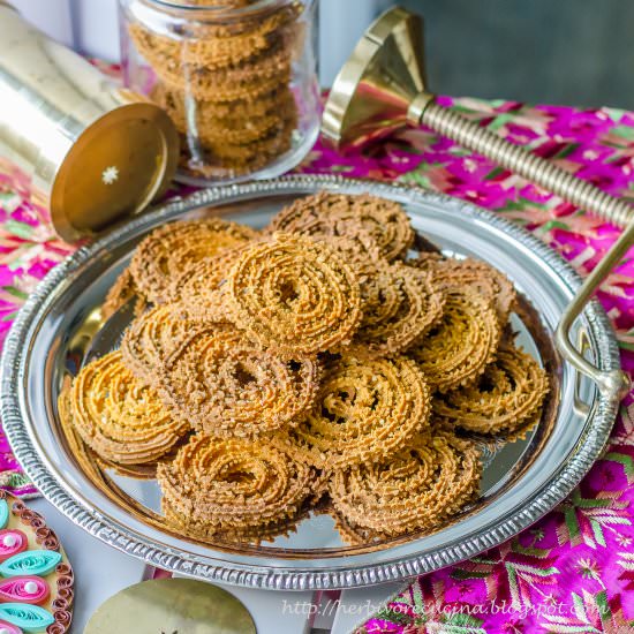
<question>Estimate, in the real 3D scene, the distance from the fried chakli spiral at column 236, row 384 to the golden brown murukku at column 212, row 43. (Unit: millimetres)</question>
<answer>~183 millimetres</answer>
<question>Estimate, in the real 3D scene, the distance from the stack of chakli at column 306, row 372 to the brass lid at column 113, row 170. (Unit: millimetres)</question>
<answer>~173 millimetres</answer>
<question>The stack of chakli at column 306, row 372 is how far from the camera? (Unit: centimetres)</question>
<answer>~59.1 centimetres</answer>
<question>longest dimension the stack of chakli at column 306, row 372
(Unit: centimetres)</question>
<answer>~18.5 centimetres</answer>
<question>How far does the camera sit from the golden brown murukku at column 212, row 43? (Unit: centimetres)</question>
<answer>~69.4 centimetres</answer>
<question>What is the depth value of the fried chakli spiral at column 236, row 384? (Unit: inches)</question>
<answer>~23.3 inches</answer>
